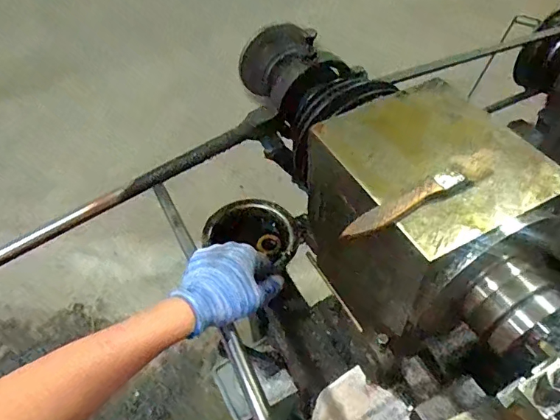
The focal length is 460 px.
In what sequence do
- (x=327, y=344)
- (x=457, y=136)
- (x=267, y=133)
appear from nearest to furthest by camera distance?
(x=457, y=136) → (x=267, y=133) → (x=327, y=344)

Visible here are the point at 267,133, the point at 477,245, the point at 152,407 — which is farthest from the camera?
the point at 152,407

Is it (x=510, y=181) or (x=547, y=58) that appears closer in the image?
(x=510, y=181)

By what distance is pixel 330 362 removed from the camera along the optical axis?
62.0cm

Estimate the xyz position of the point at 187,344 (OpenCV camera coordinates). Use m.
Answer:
(-0.282, 0.410, 1.409)

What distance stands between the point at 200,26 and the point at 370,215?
1.323 ft

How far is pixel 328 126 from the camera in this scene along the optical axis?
0.436m

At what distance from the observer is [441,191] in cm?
36.4

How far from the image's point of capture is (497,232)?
13.57 inches

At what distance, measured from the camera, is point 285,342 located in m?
0.654

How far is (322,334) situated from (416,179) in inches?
12.58

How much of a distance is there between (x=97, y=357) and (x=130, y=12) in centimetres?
31.8

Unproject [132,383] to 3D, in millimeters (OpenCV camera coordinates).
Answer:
(-430, 504, 1345)

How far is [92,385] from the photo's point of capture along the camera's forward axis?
1.260 feet

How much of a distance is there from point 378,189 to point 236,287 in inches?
6.81

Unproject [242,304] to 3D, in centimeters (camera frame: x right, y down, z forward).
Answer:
(-3.7, 9.4, 45.7)

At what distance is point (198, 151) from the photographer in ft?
1.785

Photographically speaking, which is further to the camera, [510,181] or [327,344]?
[327,344]

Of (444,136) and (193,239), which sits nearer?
(444,136)

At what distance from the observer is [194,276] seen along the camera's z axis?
0.472 m

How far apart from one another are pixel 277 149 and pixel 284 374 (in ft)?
1.014

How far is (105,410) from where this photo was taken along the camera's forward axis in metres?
1.243

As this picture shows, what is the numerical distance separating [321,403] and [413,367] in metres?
0.164
